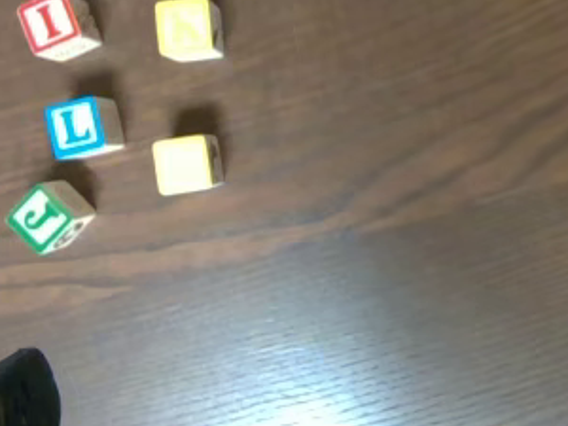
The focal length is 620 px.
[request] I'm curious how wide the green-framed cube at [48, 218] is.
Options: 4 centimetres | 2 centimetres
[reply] 4 centimetres
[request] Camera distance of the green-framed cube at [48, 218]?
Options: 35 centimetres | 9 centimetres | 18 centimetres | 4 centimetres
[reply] 35 centimetres
